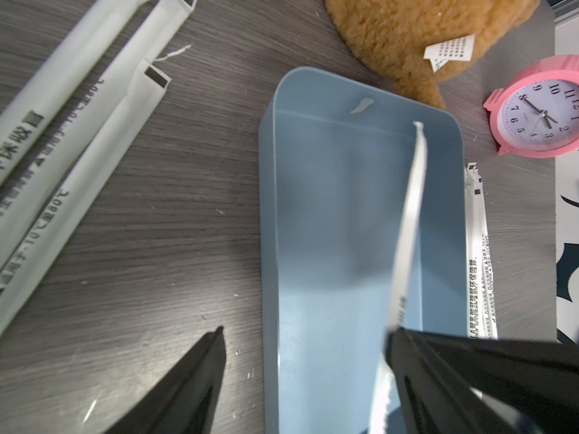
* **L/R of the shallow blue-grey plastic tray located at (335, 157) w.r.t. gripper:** right
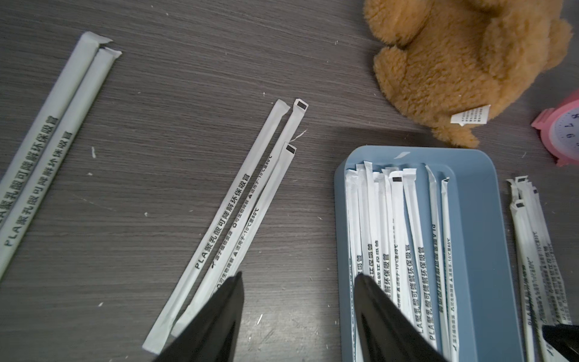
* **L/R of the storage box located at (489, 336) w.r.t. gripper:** right
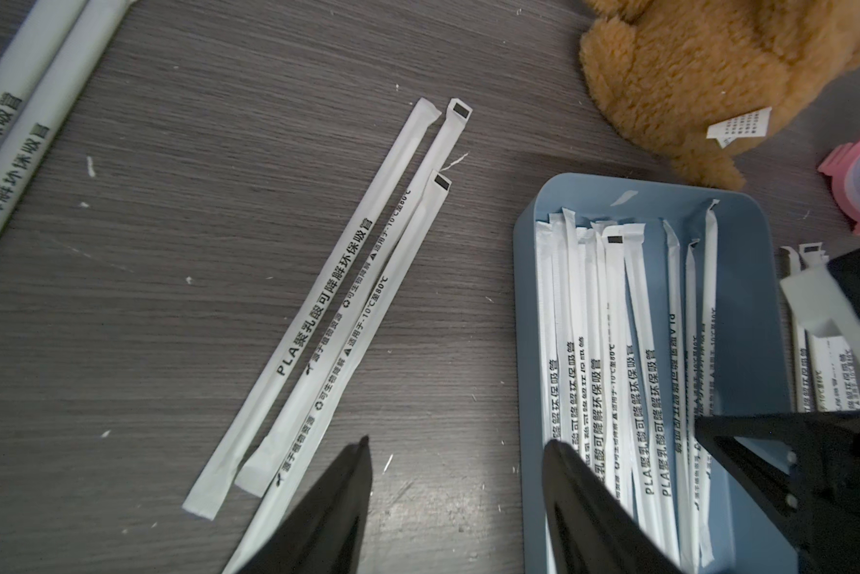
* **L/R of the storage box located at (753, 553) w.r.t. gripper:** right
